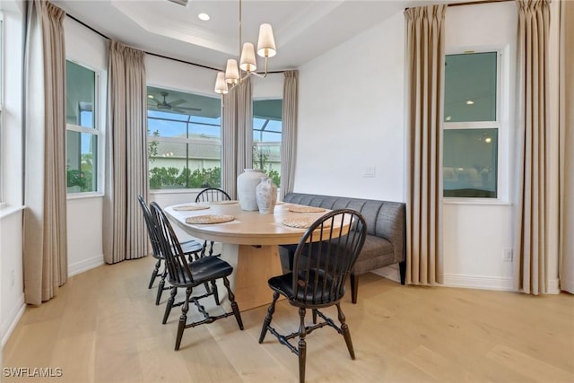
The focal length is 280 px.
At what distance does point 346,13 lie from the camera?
2.91m

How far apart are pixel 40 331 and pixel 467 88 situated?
4250 mm

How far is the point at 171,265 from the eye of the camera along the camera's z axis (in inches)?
69.5

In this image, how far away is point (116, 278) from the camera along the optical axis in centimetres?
292

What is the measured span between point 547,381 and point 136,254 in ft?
12.9

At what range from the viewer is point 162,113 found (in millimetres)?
4047

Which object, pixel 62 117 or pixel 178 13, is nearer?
pixel 62 117

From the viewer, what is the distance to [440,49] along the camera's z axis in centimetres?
272

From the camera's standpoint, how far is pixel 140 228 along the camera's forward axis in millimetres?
3604

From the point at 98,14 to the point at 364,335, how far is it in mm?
3854

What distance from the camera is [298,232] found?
1669 mm

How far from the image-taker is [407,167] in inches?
111

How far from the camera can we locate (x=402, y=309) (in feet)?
7.63

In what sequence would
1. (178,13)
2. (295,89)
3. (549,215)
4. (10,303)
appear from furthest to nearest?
1. (295,89)
2. (178,13)
3. (549,215)
4. (10,303)

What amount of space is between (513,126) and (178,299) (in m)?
3.48

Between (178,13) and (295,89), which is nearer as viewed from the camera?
(178,13)

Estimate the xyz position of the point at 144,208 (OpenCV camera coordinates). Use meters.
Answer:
(-1.01, 0.12, 1.99)

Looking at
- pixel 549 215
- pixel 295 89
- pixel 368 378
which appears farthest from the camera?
pixel 295 89

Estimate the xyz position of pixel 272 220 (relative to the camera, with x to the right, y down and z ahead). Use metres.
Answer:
(-0.11, 0.21, 2.05)

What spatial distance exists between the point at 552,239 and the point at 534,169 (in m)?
0.73

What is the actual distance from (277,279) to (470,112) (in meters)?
2.63

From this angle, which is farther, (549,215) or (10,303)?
(549,215)

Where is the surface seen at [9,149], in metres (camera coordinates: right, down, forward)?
(-2.28, -0.35, 2.30)
